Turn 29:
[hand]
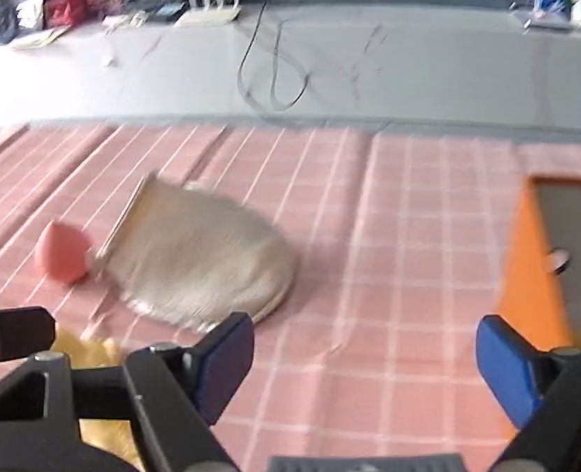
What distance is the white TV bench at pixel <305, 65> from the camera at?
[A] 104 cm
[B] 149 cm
B
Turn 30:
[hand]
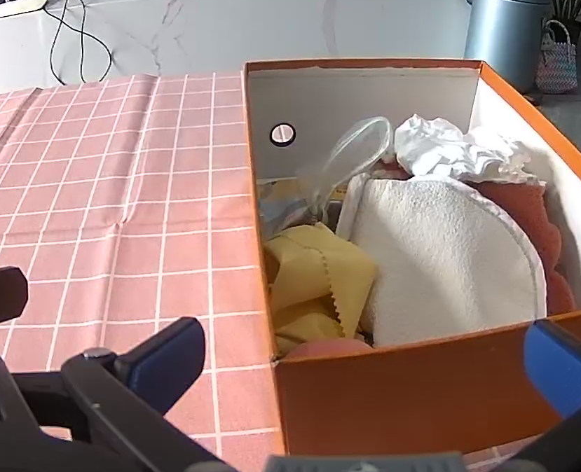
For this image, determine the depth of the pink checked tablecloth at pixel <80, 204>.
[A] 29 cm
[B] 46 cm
B
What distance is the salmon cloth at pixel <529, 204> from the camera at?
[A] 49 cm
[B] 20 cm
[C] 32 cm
C
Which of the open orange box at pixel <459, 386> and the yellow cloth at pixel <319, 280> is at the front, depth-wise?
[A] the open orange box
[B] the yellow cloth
A
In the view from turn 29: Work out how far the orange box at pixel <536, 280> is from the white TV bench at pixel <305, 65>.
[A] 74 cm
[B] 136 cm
B
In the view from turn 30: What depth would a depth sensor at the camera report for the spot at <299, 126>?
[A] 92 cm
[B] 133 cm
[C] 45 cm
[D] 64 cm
C
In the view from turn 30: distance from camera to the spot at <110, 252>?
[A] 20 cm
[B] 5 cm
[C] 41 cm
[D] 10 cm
C
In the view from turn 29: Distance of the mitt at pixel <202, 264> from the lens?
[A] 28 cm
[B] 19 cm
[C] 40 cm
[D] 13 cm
C
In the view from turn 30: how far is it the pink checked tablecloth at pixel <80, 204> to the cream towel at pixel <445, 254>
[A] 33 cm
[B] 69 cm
A
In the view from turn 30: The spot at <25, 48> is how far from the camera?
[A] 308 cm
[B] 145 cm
B
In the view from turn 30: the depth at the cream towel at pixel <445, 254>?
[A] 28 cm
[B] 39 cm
A
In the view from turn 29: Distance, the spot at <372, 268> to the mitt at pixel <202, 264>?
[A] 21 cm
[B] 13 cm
B
